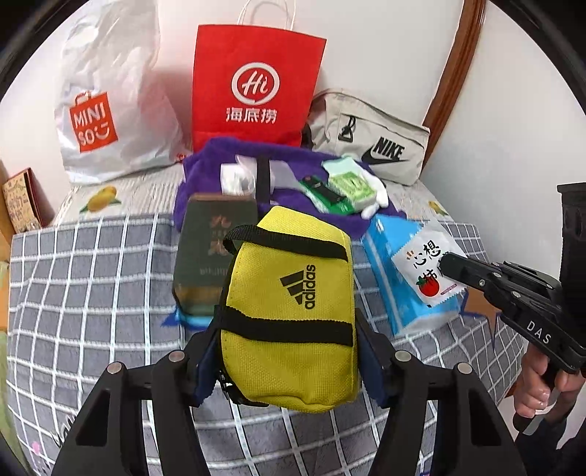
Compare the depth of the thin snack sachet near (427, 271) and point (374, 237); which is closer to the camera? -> Should be the thin snack sachet near (427, 271).
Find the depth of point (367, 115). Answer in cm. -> About 40.4 cm from the camera.
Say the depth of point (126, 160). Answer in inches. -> That's 11.0 in.
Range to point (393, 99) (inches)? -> Estimated at 19.9 in.
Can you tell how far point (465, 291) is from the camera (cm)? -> Maybe 31.5 cm.
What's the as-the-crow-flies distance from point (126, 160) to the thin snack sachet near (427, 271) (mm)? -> That's roughly 439 mm.
